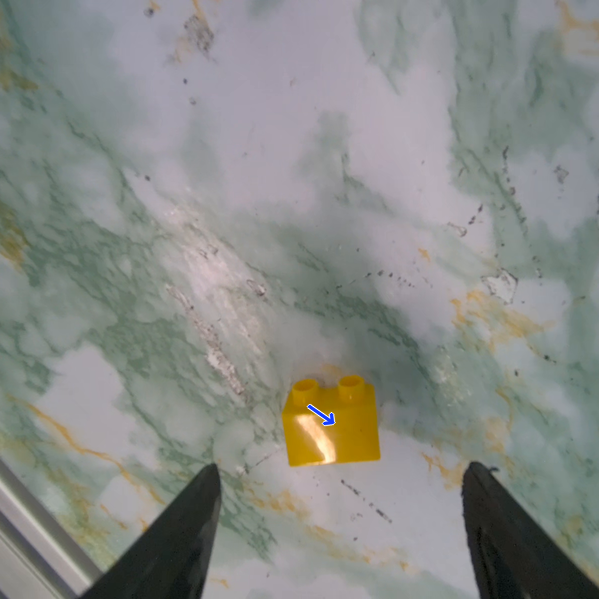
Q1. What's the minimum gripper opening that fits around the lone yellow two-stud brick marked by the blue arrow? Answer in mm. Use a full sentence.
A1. The lone yellow two-stud brick marked by the blue arrow measures 31 millimeters across.

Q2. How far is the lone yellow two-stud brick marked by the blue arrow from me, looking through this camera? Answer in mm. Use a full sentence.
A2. The distance between the lens and the lone yellow two-stud brick marked by the blue arrow is 111 millimeters.

